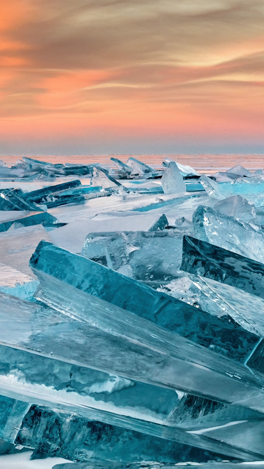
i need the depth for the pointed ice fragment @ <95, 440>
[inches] 110.5 inches, roughly.
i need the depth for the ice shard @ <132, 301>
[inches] 106.3 inches, roughly.
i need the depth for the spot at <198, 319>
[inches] 104.7 inches, roughly.
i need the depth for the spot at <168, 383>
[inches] 117.6 inches, roughly.
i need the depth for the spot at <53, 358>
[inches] 117.5 inches, roughly.
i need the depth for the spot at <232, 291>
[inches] 113.4 inches, roughly.
